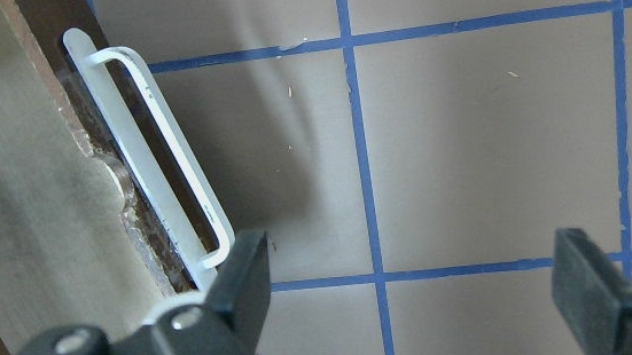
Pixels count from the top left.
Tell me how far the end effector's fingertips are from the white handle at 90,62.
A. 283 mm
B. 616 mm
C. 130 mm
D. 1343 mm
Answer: A
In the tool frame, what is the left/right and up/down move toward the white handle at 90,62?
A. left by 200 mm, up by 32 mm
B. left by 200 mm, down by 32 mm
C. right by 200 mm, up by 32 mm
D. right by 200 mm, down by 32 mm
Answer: A
